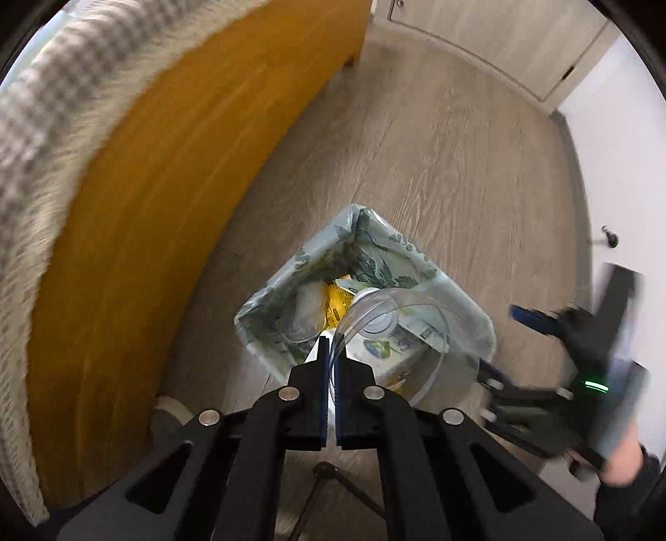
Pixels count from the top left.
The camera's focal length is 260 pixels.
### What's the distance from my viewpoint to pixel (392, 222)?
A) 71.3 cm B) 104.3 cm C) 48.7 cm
C)

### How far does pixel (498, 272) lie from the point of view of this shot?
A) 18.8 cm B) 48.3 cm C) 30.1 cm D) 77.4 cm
B)

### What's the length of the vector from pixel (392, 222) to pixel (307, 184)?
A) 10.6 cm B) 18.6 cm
B)

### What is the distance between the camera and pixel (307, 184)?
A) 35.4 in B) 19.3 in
B)

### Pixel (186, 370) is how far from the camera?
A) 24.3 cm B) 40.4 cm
B)

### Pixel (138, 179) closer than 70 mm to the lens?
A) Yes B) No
B)

